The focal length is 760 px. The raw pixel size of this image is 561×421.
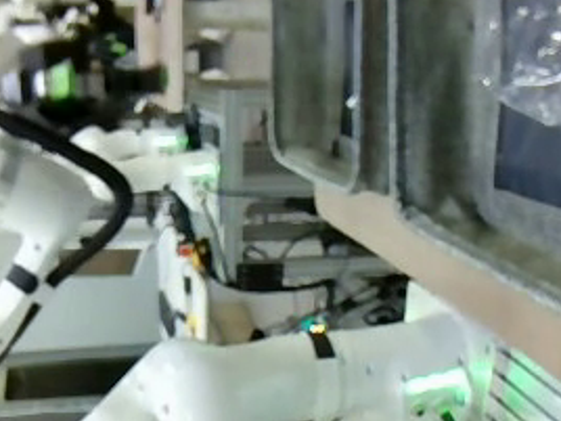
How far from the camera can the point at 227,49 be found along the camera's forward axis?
3.88m

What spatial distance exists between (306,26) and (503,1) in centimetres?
38.7

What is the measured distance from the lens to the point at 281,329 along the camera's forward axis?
2.71 metres

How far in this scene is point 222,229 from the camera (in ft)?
7.72

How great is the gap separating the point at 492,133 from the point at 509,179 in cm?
4.2

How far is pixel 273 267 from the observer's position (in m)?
2.46

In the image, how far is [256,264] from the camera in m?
2.45

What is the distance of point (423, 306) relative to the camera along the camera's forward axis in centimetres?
103.0

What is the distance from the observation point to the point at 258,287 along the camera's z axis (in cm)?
245.7

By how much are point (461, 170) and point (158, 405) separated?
418 millimetres

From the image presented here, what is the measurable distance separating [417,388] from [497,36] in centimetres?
47.9

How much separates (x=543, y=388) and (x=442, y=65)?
1.230ft

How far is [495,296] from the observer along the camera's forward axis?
617mm

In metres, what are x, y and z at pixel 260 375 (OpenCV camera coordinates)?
(-0.022, 0.185, 0.849)

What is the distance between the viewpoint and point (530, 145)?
553mm

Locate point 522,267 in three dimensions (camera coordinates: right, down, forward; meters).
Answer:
(0.157, 0.034, 0.483)

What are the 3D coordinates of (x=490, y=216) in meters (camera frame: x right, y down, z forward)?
(0.168, 0.003, 0.600)

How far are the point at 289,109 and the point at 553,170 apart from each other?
46.3cm
